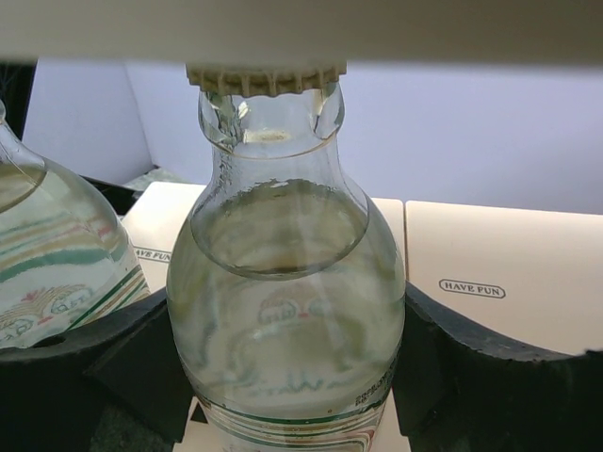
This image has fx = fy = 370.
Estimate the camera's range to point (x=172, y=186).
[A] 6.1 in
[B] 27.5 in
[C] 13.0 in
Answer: [C] 13.0 in
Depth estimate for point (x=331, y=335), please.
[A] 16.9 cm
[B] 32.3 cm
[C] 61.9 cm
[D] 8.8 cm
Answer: [D] 8.8 cm
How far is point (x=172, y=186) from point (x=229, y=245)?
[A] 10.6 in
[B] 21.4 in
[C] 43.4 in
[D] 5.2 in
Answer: [A] 10.6 in
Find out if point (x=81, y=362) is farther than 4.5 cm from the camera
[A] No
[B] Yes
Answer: [B] Yes
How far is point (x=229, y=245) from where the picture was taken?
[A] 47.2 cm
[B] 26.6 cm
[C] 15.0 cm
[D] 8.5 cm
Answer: [D] 8.5 cm
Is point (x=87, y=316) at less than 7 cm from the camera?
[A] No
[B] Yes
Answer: [A] No
